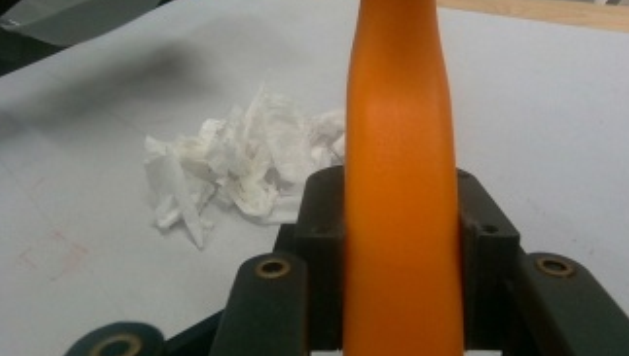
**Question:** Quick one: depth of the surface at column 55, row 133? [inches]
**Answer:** Somewhere near 15.7 inches.

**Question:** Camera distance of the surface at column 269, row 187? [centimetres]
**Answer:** Looks like 27.8 centimetres.

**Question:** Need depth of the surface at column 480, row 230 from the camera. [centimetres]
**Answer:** Looks like 7.3 centimetres.

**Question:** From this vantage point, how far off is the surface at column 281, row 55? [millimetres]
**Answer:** Estimated at 423 millimetres.

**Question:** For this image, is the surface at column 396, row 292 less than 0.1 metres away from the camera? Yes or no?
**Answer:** Yes.

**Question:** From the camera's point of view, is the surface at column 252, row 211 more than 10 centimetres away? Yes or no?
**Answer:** Yes.

